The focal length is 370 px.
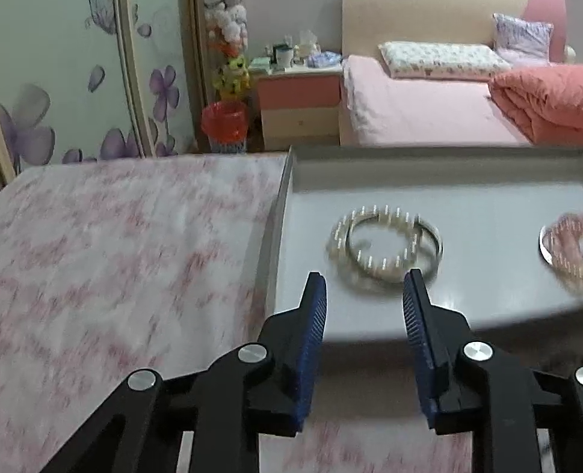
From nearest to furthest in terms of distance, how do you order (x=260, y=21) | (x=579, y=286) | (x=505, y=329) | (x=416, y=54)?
(x=505, y=329) → (x=579, y=286) → (x=416, y=54) → (x=260, y=21)

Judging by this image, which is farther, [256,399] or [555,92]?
[555,92]

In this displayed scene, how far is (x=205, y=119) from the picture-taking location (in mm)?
1887

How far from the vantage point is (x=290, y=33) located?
6.382 feet

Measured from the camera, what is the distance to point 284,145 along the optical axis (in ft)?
6.646

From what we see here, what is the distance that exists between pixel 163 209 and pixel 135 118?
4.307 ft

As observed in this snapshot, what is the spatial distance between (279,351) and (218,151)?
196.8 cm

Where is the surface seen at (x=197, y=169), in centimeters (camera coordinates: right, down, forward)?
(-10.2, -6.9, 38.6)

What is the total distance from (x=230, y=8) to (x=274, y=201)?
6.054 feet

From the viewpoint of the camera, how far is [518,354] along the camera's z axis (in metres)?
0.175

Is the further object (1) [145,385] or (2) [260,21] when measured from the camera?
(2) [260,21]

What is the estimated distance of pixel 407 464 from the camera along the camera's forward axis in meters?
0.143

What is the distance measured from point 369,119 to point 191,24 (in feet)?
4.373

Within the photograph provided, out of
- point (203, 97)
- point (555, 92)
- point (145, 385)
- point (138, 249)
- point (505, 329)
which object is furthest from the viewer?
point (203, 97)

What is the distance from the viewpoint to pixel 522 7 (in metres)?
1.595

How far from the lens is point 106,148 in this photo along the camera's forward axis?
1.241m

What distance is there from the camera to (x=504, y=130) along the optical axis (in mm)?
1107

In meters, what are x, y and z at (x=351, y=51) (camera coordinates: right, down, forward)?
(0.312, -1.051, 1.908)

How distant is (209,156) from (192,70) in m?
1.857

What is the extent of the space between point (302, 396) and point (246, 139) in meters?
2.105

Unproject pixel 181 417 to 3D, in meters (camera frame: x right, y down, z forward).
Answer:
(-0.026, 0.041, 0.074)

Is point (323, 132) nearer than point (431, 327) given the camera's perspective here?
No

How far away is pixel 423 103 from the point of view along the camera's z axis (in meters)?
1.333
